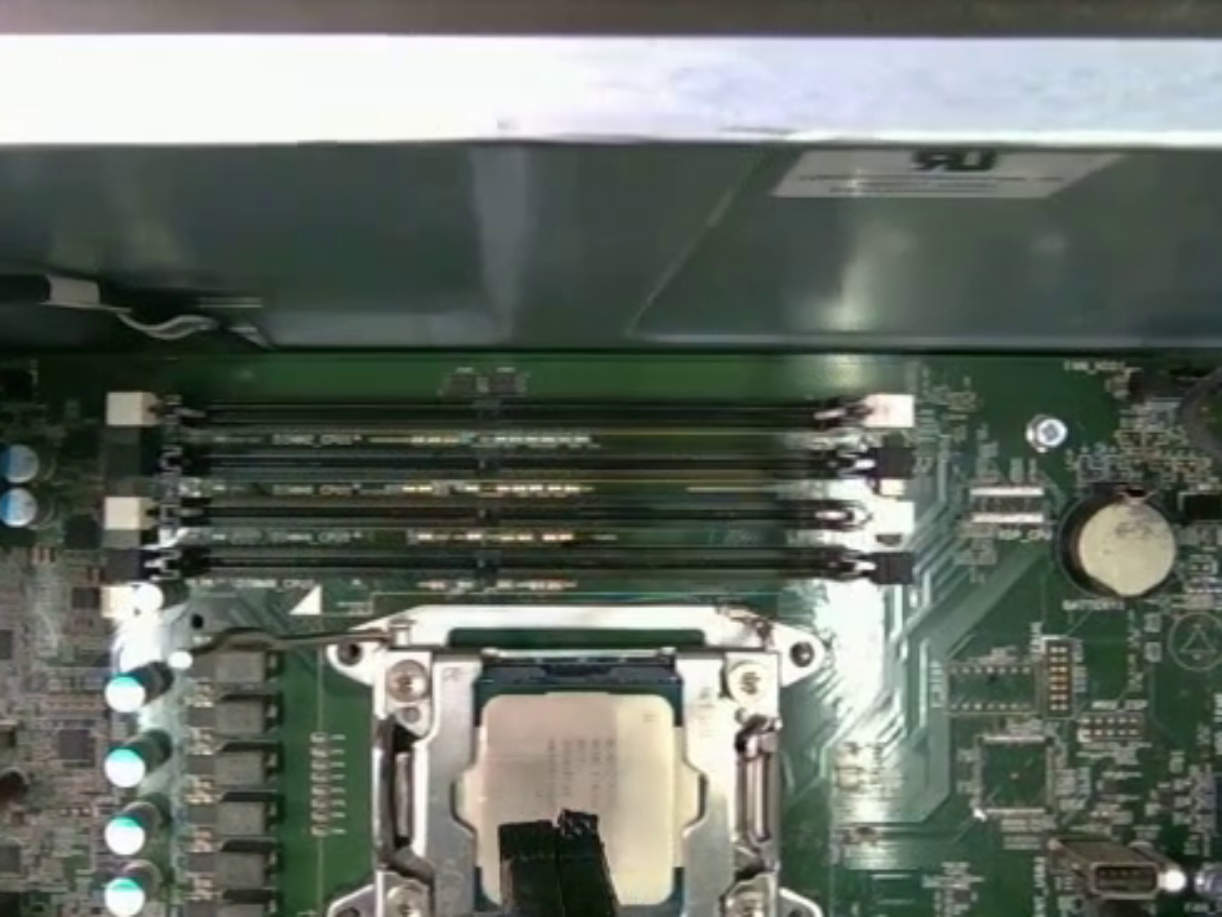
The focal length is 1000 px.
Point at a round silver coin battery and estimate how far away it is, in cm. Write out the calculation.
Location: (1115, 538)
Opposite edges: (1084, 516), (1166, 578)
Apparent span = sqrt((1166 - 1084)^2 + (578 - 516)^2) = 103 px
Physical span ≈ 2.1 cm
Distance from the camera = focal length * physical span / apparent span = 1000 * 2.1 / 103 = 20.4 cm
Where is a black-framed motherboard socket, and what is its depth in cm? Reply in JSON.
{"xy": [401, 795], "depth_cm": 20.2}
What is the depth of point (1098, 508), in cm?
20.3
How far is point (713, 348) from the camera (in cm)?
20.6
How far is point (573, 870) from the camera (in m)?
0.138
